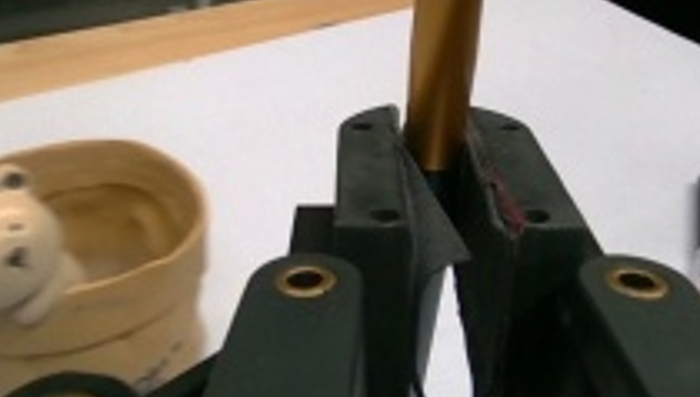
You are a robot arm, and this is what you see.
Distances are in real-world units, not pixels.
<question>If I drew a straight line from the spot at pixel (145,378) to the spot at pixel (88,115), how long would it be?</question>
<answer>About 203 mm</answer>
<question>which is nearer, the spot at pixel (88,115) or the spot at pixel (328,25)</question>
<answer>The spot at pixel (88,115)</answer>
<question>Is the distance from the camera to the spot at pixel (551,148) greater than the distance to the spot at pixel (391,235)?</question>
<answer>Yep</answer>
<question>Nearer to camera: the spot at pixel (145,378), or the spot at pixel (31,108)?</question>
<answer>The spot at pixel (145,378)</answer>
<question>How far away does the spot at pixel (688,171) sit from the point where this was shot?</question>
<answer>About 428 mm</answer>
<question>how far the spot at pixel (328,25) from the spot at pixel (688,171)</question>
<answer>About 278 mm</answer>
